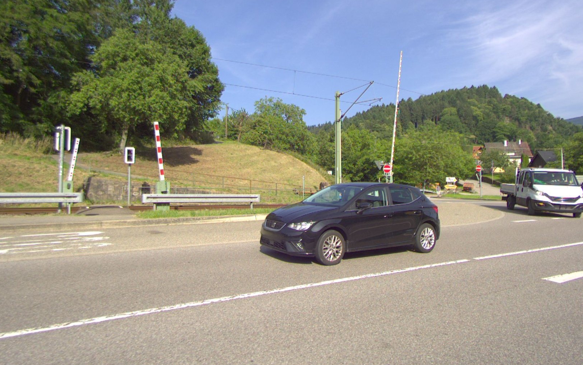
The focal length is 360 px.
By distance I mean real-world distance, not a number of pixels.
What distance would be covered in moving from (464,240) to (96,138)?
3184cm

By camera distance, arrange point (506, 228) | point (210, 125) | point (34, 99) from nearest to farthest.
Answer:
1. point (506, 228)
2. point (34, 99)
3. point (210, 125)

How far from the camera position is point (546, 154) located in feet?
263

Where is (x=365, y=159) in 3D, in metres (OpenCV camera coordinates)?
(15.81, -4.85, 77.80)

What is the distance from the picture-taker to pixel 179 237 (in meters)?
8.35

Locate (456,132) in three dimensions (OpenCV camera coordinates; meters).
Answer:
(29.94, -8.77, 66.24)

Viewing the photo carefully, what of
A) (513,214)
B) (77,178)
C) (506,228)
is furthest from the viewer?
(77,178)

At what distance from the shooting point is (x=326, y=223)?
6.58 meters

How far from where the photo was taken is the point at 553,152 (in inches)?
2839

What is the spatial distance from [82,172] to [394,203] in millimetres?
18965

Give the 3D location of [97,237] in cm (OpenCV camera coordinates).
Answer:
(-454, 124, 808)

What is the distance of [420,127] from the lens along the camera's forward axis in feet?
220

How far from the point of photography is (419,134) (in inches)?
2580

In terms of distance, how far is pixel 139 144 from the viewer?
35038 mm

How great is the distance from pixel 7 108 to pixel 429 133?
62953 mm

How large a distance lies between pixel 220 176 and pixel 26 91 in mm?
16978

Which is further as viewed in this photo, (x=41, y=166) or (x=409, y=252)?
(x=41, y=166)

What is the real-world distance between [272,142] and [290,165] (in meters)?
15.6

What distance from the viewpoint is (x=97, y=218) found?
988 cm

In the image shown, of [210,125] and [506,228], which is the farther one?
[210,125]

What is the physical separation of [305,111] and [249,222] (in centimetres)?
5298

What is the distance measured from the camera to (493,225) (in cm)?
1226

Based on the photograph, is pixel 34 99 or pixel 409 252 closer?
pixel 409 252
